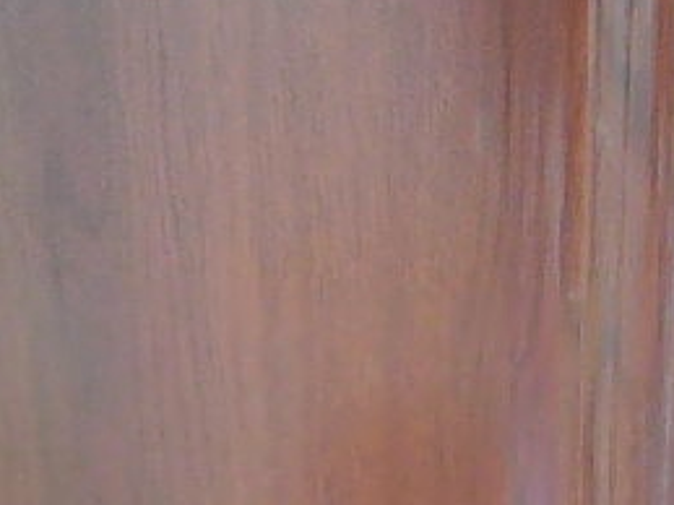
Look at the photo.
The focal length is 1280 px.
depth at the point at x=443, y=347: 447 millimetres
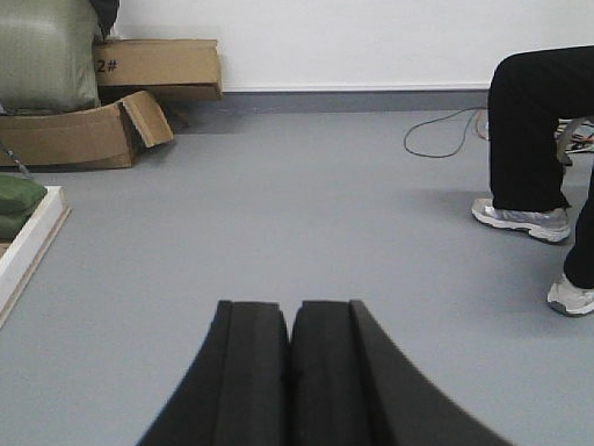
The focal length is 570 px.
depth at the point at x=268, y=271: 1632 millimetres
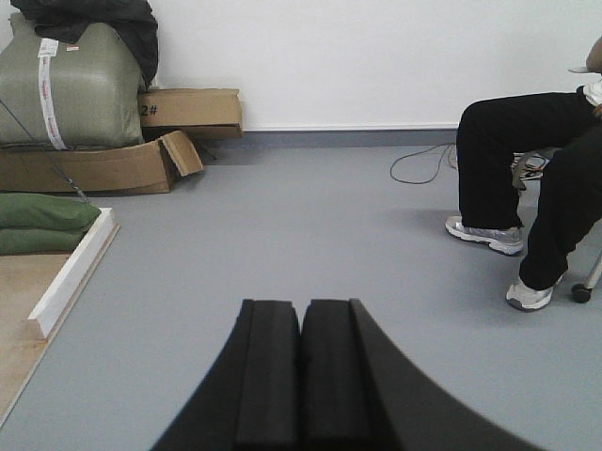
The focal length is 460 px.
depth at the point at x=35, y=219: 1674 millimetres
